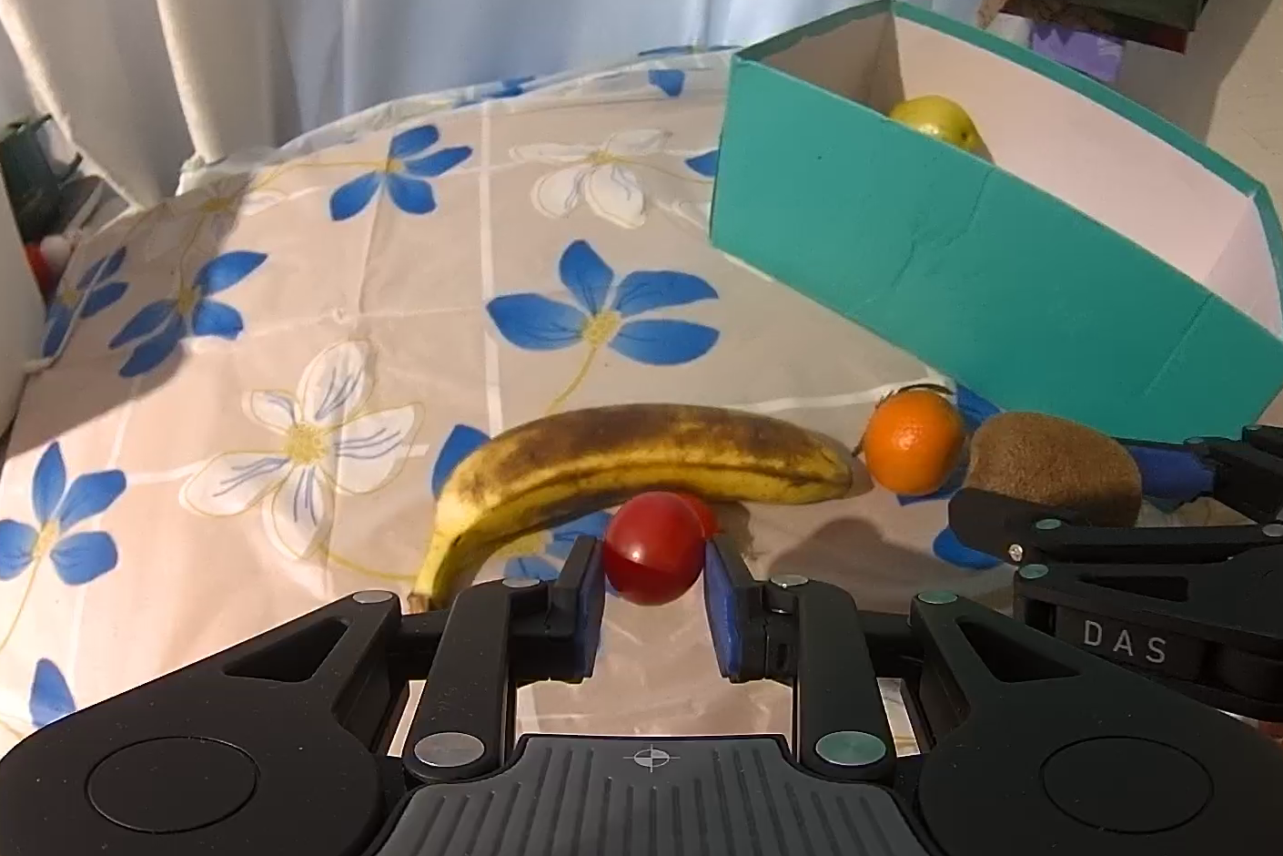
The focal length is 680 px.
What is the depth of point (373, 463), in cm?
26.9
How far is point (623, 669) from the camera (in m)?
0.218
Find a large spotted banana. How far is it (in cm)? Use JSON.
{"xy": [553, 470], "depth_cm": 23.7}
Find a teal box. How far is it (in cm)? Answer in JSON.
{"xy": [1104, 277], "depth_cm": 22.6}
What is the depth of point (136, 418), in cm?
27.5
